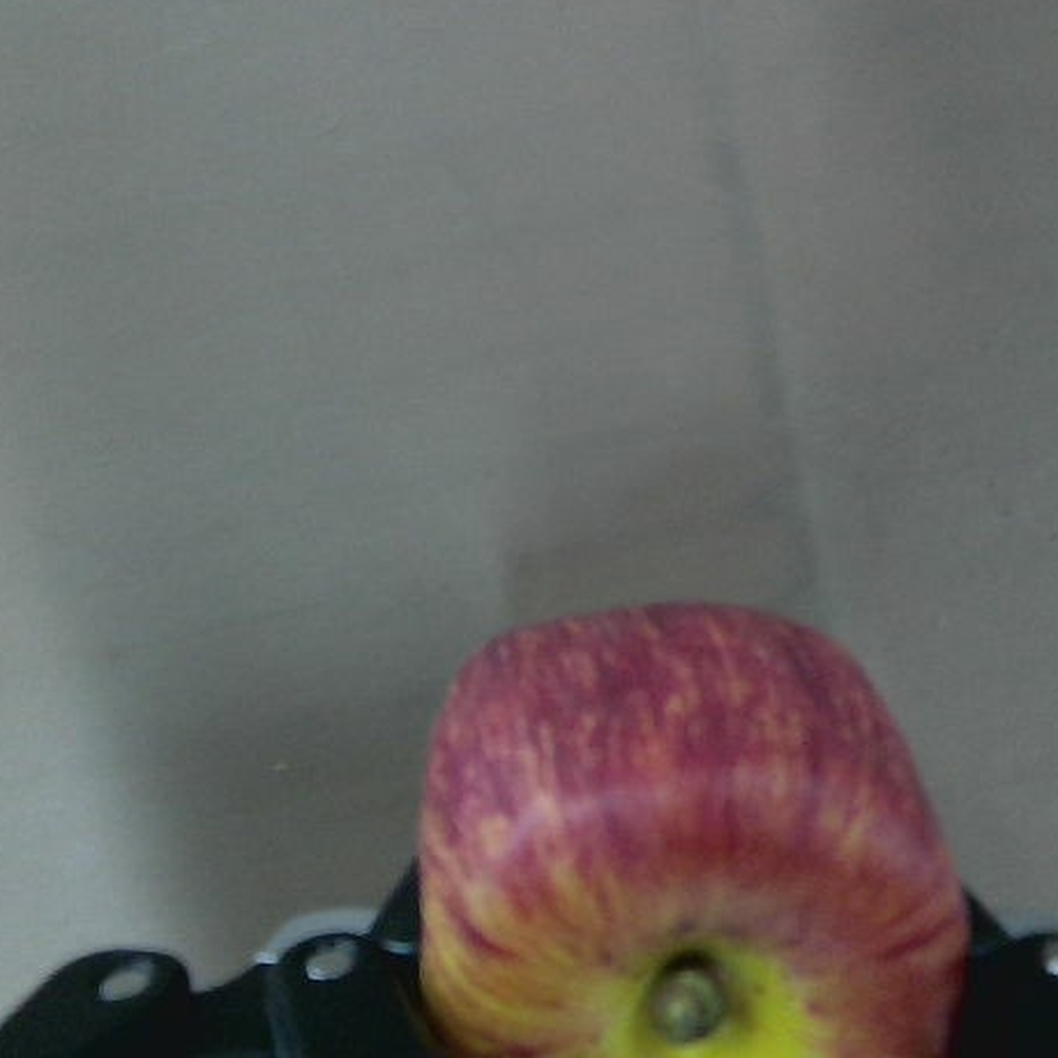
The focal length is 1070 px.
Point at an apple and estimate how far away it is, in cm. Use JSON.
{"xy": [685, 860], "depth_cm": 9.9}
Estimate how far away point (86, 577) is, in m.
0.188
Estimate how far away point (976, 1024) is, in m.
0.107
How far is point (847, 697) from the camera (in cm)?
11.5
